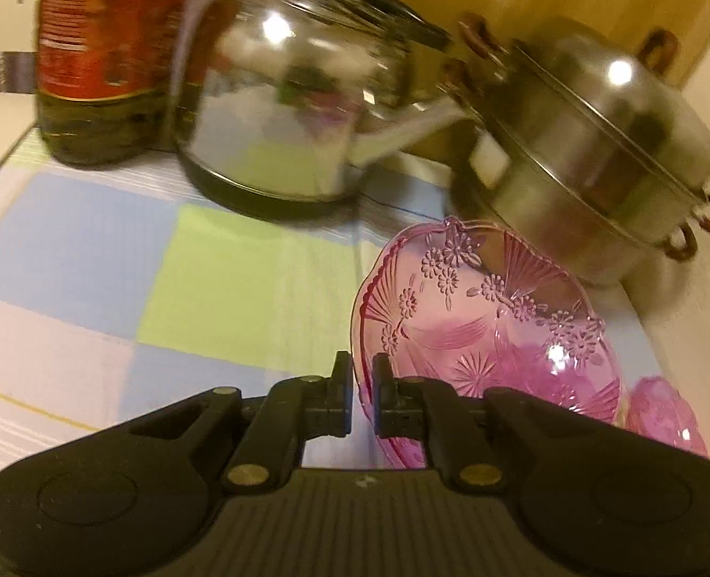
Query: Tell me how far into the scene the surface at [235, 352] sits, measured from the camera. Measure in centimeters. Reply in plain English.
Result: I'd estimate 28.3 cm.
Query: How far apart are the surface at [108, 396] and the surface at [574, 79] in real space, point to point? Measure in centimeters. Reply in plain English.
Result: Approximately 44.1 cm.
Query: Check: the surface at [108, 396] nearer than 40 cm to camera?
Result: yes
